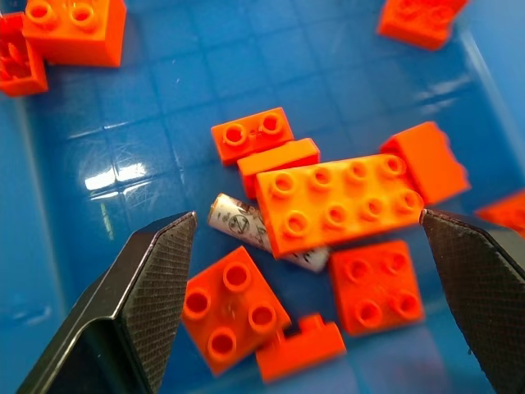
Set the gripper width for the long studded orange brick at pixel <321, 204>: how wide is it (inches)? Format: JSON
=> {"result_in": 1.2}
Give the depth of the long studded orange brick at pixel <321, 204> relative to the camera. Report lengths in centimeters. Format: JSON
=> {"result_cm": 11.7}
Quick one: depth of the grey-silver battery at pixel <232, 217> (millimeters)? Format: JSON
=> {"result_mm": 127}
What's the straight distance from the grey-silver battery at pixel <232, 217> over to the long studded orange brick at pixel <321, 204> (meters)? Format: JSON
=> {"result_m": 0.035}
